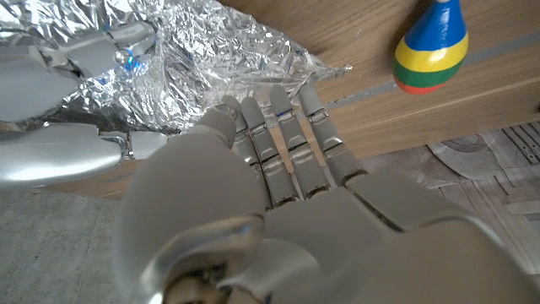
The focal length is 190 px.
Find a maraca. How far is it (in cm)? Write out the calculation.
Position in the image: (432, 46)
Edges: (411, 27), (458, 68)
Size in pixels = √((458 − 411)² + (68 − 27)²) = 62 px
Physical size ≈ 5.4 cm
Depth = focal length × physical size / size in pixels = 190 × 5.4 / 62 = 16.5 cm
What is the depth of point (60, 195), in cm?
62.2
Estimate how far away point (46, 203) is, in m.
0.592
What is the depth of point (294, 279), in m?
0.051
